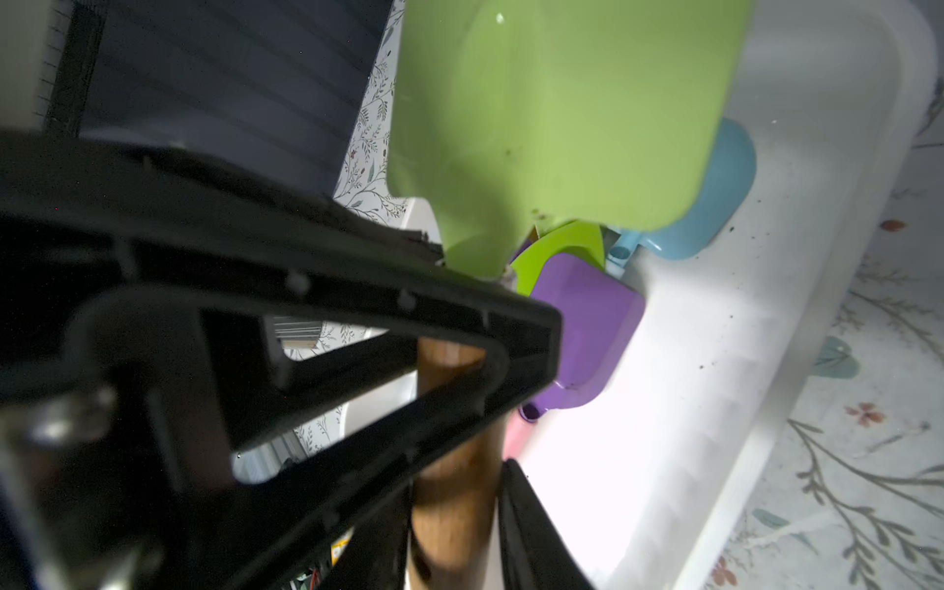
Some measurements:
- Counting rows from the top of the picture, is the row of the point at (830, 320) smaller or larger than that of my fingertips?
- Smaller
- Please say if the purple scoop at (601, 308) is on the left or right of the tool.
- Right
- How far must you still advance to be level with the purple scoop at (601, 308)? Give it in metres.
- 0.11 m
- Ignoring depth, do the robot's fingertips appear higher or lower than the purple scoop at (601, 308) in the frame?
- Lower
